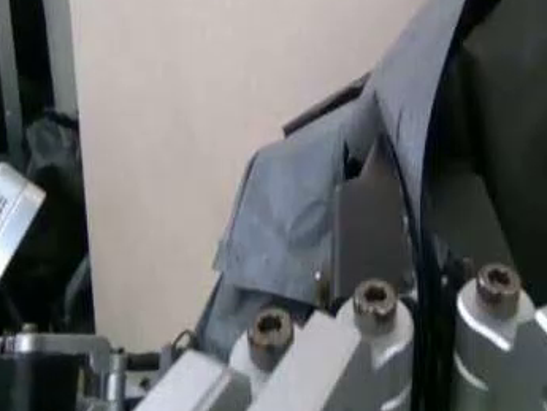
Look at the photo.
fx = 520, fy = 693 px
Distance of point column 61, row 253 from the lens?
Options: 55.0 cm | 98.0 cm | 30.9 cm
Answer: 98.0 cm
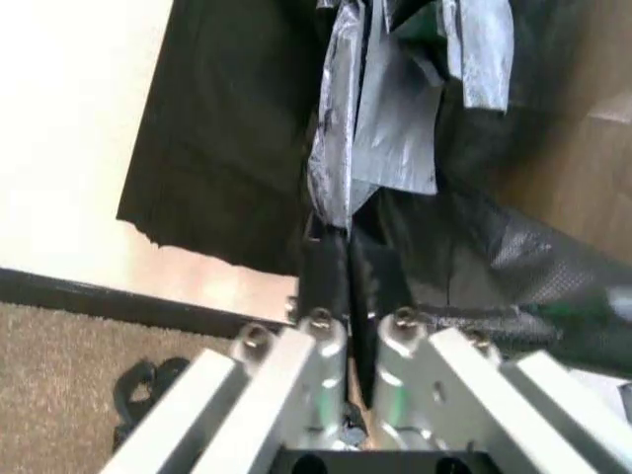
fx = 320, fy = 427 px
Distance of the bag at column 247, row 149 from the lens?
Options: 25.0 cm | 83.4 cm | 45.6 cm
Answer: 25.0 cm
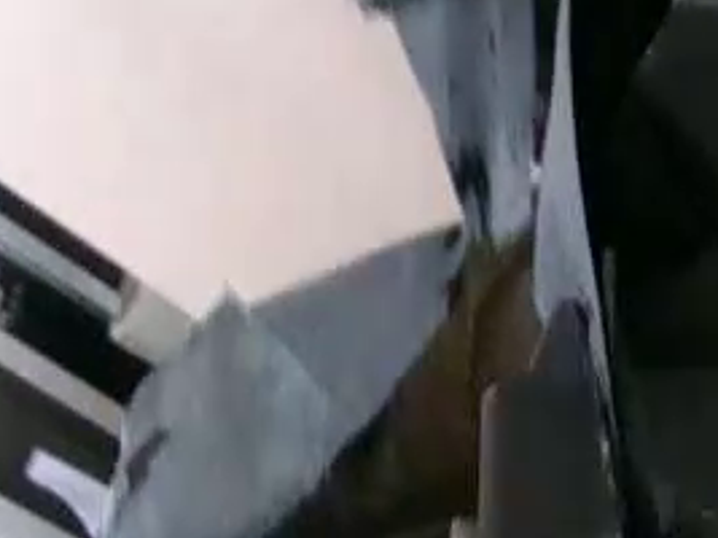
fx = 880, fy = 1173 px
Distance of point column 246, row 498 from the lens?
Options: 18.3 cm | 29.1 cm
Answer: 29.1 cm
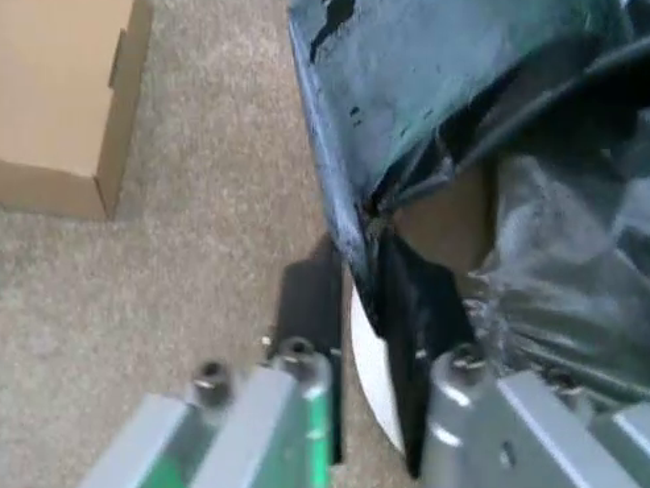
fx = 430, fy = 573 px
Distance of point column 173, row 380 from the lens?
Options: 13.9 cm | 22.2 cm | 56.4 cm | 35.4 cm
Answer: 35.4 cm
